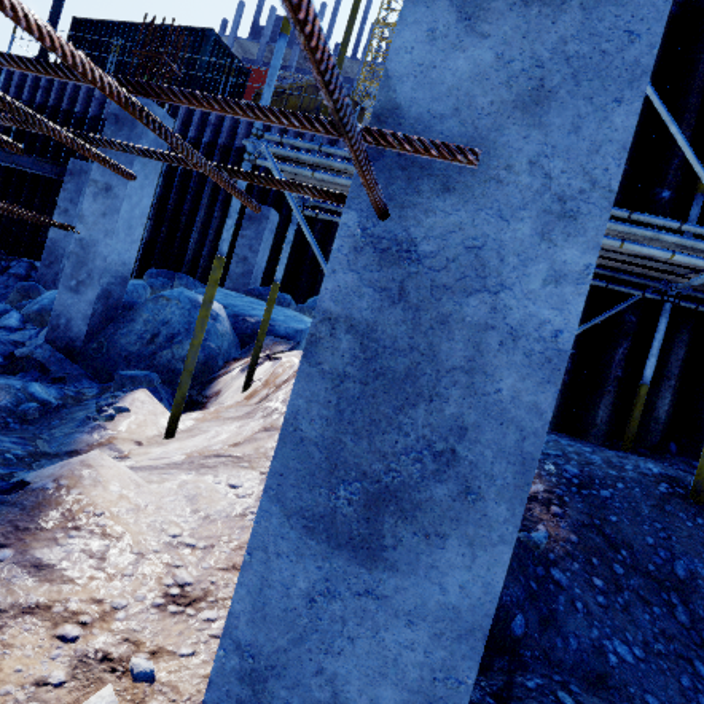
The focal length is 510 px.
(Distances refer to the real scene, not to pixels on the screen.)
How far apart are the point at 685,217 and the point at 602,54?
16.8ft

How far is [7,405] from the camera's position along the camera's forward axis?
503cm

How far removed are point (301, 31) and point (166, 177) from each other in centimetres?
1618

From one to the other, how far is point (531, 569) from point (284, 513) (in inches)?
81.1

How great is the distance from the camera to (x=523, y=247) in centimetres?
119

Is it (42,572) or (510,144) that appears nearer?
(510,144)

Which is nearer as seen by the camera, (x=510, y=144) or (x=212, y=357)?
(x=510, y=144)

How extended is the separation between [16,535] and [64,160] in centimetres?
1674

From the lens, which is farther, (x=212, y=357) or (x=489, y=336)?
(x=212, y=357)

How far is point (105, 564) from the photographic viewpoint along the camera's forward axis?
219 cm

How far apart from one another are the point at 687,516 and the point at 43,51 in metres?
21.3

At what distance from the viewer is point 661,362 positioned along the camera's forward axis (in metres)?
5.24

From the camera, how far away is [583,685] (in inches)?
93.3

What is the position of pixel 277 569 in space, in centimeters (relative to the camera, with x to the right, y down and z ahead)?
(-18, 54, 128)

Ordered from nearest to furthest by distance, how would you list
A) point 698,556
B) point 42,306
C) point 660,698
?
point 660,698 → point 698,556 → point 42,306

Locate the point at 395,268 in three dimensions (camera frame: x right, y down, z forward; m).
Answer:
(0.11, -0.21, 1.24)

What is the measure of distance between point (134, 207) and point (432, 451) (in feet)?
23.6

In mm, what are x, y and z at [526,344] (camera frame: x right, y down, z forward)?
(404, -19, 1184)

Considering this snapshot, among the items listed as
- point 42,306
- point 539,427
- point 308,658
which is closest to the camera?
point 539,427

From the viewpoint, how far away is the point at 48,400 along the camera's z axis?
536 centimetres

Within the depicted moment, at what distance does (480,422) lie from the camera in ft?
3.93

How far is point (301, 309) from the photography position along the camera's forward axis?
35.9 ft

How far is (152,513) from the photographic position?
2652 mm
